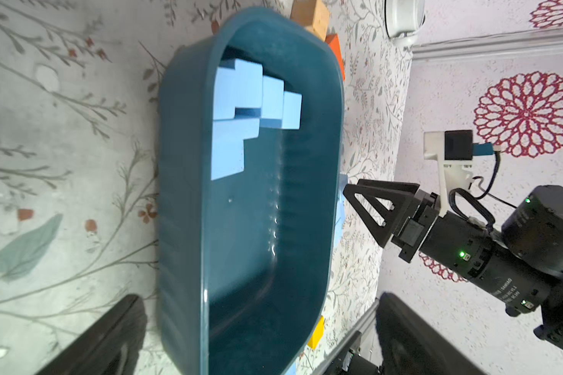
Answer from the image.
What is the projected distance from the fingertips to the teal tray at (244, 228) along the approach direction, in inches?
Something like 4.6 in.

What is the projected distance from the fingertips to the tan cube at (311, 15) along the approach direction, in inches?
Something like 8.7 in.

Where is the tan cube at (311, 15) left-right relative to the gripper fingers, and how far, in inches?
I'd say 1.7 in to the right.

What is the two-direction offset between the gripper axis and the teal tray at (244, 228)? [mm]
It's 19 mm to the left and 64 mm down in the gripper's frame.

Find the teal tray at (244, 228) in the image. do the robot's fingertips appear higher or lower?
The robot's fingertips are lower in the image.

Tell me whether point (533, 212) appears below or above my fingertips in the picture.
In the picture, point (533, 212) is above the fingertips.

